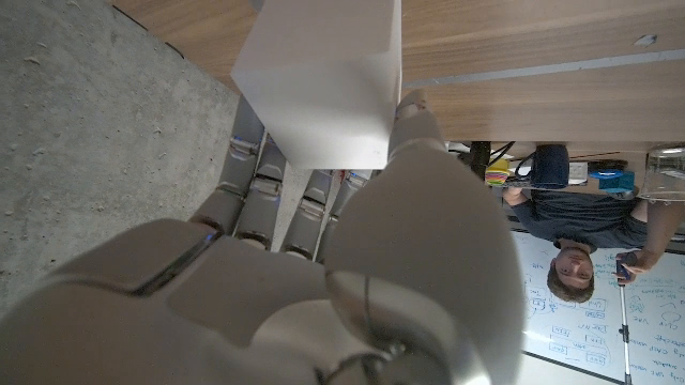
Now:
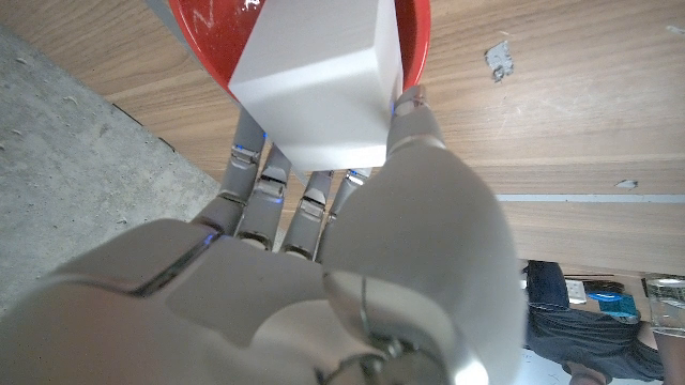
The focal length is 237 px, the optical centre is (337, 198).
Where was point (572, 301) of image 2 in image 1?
[572, 181]
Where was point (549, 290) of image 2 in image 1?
[551, 171]
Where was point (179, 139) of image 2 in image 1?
[185, 42]
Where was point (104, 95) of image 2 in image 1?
out of view
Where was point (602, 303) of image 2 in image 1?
[602, 181]
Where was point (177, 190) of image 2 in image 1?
[195, 100]
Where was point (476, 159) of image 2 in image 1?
[491, 29]
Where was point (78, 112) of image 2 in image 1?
[85, 19]
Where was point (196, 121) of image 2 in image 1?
[200, 17]
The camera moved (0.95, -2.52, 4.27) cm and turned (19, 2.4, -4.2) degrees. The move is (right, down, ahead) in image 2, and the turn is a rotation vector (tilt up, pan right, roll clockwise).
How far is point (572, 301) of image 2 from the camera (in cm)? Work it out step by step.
Same point in image 1: (572, 181)
Lens distortion: small, but non-square pixels can throw off triangulation
Depth ≈ 70.9 cm
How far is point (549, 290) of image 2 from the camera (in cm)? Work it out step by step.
Same point in image 1: (551, 171)
Lens distortion: small, but non-square pixels can throw off triangulation
Depth ≈ 60.1 cm
